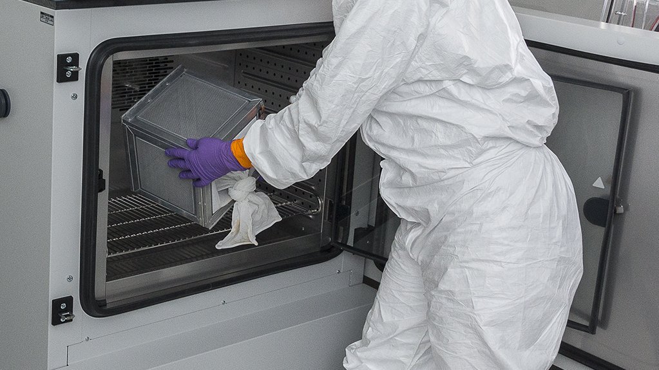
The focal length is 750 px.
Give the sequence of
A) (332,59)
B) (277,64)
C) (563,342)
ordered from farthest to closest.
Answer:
(277,64) → (563,342) → (332,59)

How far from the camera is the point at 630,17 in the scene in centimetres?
207

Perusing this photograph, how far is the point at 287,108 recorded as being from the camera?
1.55 metres

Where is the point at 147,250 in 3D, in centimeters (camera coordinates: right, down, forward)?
(-46, 17, 191)

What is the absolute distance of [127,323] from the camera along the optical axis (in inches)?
67.9

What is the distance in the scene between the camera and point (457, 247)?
61.2 inches

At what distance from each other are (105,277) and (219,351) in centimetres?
34

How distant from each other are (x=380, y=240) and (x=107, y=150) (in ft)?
2.67

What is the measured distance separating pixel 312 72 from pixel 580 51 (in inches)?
22.5

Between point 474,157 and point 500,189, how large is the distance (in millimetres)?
84

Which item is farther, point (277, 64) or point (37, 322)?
point (277, 64)

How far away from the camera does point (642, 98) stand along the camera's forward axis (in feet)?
5.03

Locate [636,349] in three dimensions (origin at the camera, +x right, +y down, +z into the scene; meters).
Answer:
(0.67, 0.36, 1.65)

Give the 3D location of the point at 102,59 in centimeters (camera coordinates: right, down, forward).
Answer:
(-44, -24, 144)

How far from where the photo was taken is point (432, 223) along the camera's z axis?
1.60m

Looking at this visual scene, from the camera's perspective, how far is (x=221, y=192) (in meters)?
1.75

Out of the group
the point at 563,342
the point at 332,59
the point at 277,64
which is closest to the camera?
the point at 332,59

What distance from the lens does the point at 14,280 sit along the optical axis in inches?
65.9

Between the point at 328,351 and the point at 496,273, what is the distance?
715mm

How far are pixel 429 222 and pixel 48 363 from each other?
2.86ft

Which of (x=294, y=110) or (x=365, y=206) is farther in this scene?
(x=365, y=206)

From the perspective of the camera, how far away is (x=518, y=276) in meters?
1.56

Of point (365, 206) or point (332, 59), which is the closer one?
point (332, 59)
